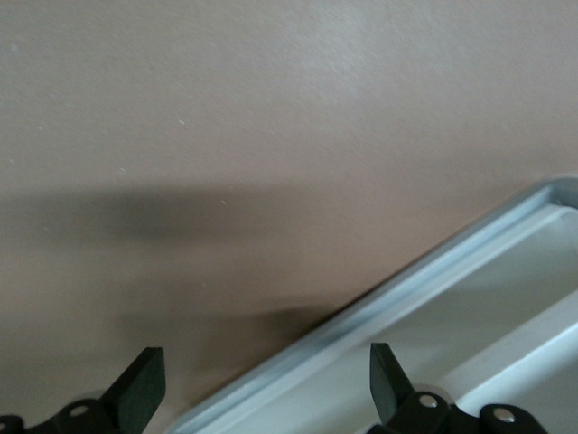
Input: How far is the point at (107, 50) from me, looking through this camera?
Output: 6.4in
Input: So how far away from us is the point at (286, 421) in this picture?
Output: 7.8in
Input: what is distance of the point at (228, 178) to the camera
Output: 7.3in
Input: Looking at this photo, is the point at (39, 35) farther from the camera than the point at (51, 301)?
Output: no
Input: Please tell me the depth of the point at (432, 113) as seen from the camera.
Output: 7.2in
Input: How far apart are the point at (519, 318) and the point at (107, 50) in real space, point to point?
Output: 9.9in
